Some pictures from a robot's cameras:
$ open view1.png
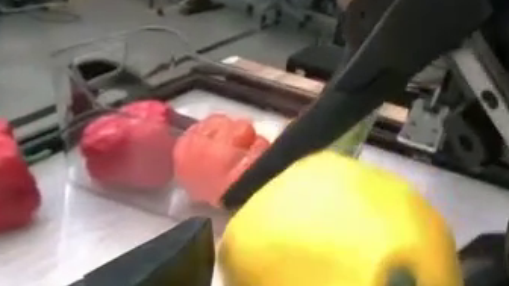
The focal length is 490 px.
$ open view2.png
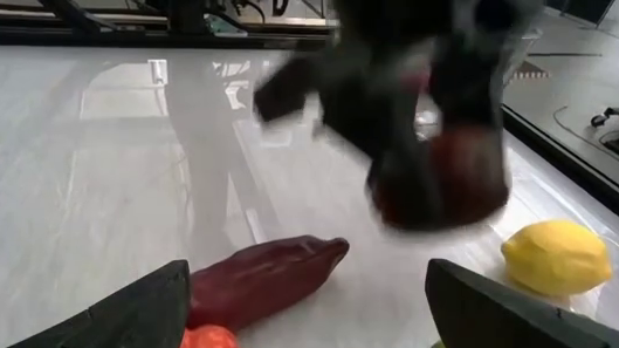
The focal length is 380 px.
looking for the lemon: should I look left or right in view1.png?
right

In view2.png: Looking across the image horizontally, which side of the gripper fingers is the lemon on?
right

